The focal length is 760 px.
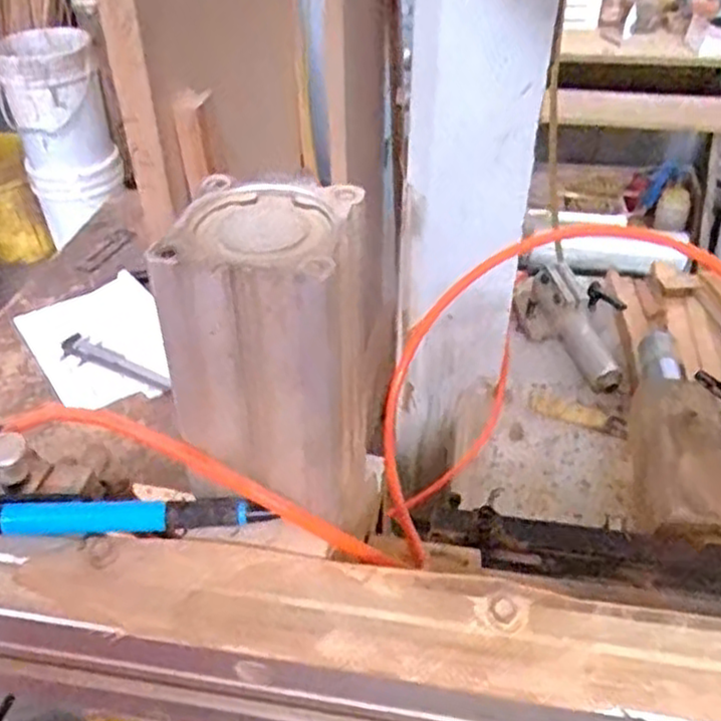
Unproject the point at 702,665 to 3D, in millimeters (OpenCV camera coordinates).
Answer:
(121, 108, 270)

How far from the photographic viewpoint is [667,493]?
0.601 metres

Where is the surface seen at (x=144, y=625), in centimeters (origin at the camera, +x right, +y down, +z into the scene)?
(-8.0, 9.8, 28.3)

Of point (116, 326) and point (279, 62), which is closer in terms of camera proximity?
point (279, 62)

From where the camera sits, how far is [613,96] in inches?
97.27

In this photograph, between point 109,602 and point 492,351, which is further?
point 492,351

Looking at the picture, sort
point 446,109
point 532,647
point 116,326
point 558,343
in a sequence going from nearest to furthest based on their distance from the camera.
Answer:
point 532,647
point 446,109
point 558,343
point 116,326

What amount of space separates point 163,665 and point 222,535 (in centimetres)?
5.4

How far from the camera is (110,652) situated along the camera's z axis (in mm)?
301

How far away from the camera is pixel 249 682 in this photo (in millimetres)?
299

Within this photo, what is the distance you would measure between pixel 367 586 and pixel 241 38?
553 millimetres

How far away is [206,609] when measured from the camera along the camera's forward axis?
0.939 feet

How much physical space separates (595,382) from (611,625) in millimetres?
634

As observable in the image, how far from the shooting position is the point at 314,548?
0.309 metres

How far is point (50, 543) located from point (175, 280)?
0.409 ft

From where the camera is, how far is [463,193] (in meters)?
0.777

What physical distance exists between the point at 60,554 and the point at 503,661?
174 millimetres

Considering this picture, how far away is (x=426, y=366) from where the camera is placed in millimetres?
920

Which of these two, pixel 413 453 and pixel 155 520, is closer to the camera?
pixel 155 520

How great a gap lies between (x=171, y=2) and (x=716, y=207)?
7.905 feet

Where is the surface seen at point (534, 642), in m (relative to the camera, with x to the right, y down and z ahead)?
(0.063, 0.102, 0.276)

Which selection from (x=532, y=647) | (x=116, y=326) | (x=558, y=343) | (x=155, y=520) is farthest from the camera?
(x=116, y=326)

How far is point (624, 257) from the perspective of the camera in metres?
1.805
